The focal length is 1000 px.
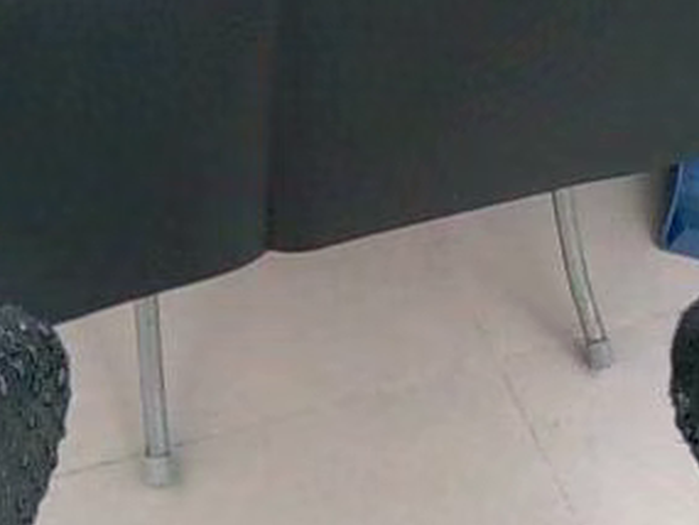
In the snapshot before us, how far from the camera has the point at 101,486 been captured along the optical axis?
82.2 centimetres

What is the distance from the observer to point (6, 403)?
0.08 m

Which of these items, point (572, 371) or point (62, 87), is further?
point (572, 371)

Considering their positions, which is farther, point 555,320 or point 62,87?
point 555,320

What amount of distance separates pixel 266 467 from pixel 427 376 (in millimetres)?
178

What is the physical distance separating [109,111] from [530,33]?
0.12 metres

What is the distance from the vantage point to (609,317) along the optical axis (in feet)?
3.32

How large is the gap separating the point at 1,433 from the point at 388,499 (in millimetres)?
811

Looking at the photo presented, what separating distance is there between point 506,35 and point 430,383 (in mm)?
688

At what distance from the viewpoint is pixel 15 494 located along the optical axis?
3.34 inches

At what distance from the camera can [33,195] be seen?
232 mm

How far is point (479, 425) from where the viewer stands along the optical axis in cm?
92.0

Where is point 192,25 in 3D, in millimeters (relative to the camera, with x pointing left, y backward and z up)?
(36, -223, 54)

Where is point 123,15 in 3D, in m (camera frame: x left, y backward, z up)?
(0.050, -0.215, 0.054)

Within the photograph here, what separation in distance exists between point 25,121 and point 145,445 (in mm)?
658

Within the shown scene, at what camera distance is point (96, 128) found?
0.752 feet

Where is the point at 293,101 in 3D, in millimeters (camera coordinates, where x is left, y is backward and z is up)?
(15, -251, 41)

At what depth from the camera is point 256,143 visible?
0.26 metres

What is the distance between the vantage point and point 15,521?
85 millimetres

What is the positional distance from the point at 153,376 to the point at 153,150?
649 mm
